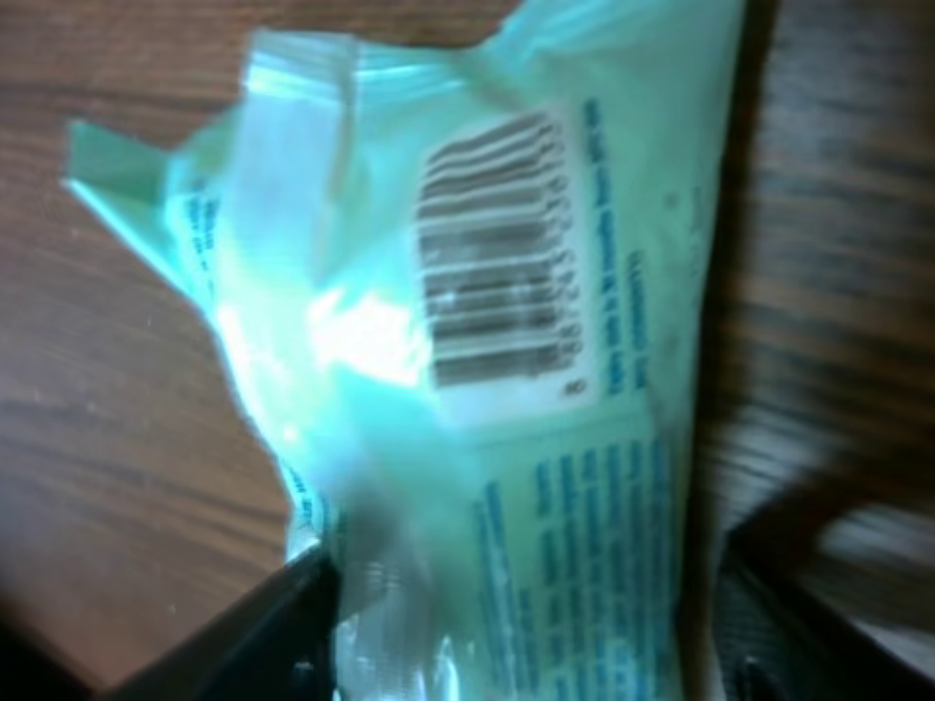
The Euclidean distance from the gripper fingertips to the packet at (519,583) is 0.7 in.
